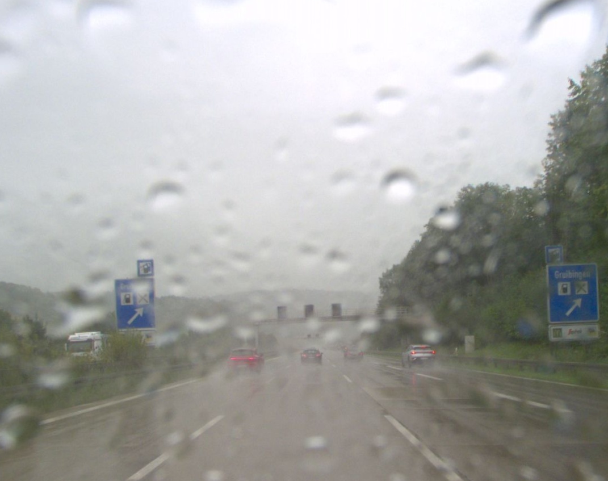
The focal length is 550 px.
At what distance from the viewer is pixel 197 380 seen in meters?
27.0

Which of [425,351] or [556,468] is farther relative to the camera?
[425,351]

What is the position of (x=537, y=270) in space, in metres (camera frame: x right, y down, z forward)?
(10.88, 1.47, 25.85)

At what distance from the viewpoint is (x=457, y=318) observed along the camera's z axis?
54.8 meters

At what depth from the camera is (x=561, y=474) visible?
19.8 ft

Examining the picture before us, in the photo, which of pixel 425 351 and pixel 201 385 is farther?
pixel 425 351

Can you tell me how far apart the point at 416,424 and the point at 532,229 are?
18.4 metres

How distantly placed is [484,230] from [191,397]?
55.2 feet

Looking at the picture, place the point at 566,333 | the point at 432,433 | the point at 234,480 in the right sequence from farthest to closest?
1. the point at 566,333
2. the point at 432,433
3. the point at 234,480

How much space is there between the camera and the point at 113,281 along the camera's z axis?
27.1 metres

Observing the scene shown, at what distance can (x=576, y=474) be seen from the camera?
237 inches

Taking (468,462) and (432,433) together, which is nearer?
(468,462)

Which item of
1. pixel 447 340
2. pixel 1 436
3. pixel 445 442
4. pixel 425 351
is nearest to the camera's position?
pixel 445 442

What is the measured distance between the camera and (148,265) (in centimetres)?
2749

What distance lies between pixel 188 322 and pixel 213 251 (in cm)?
376

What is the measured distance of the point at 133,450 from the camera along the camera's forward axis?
84.9 ft

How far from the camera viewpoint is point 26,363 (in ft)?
44.9

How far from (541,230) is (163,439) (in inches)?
828

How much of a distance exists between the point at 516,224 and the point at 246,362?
50.9 ft

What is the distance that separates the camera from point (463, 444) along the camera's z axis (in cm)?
815

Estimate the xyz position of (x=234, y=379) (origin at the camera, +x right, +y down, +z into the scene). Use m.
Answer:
(-3.57, 6.96, 27.21)

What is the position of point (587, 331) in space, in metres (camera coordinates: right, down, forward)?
(13.64, 4.36, 26.14)

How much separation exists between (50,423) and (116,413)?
50.5 feet
